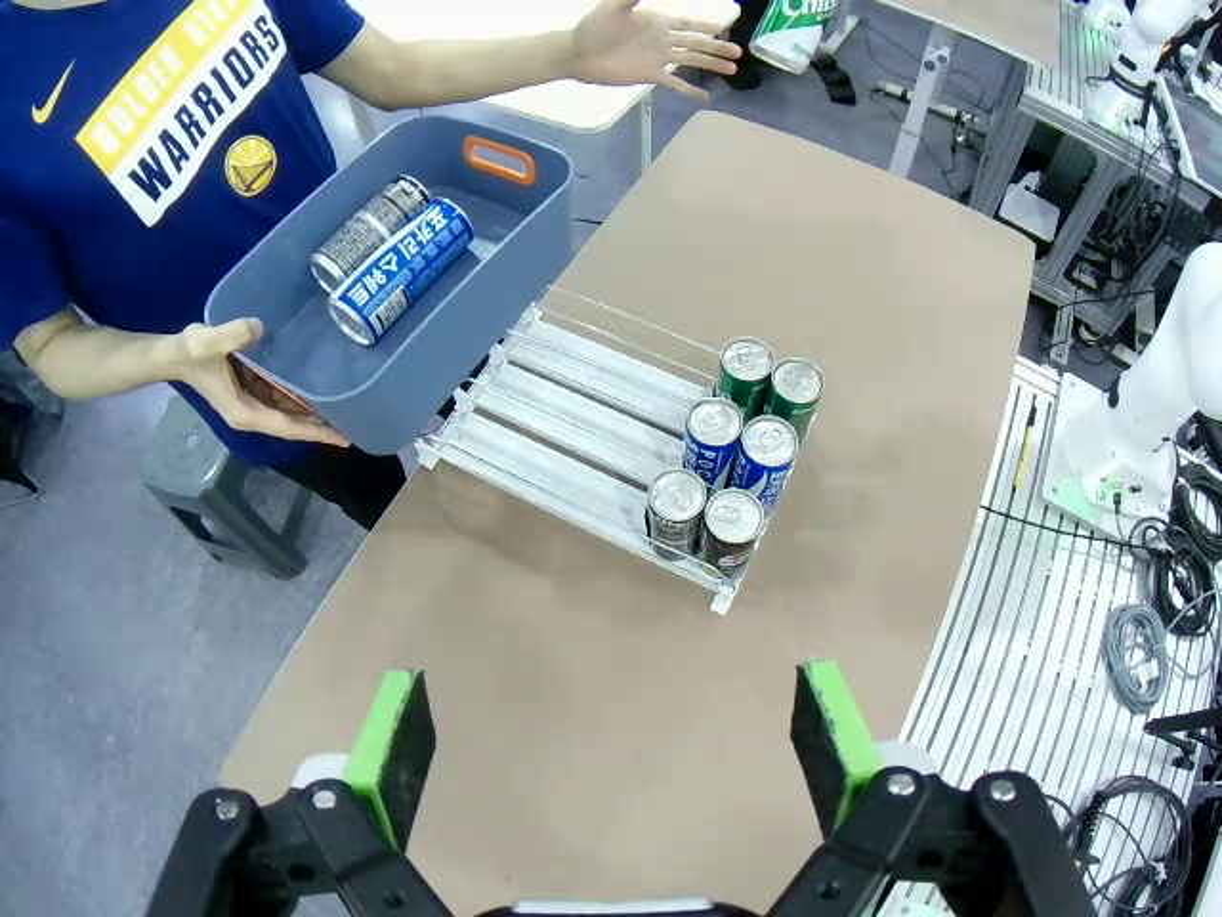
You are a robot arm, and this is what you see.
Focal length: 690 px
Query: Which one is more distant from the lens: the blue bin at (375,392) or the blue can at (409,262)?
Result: the blue can
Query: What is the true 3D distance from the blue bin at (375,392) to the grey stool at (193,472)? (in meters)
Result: 1.129 m
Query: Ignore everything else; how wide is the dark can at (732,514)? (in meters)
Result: 0.047 m
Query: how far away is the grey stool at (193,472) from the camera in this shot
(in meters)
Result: 1.301 m
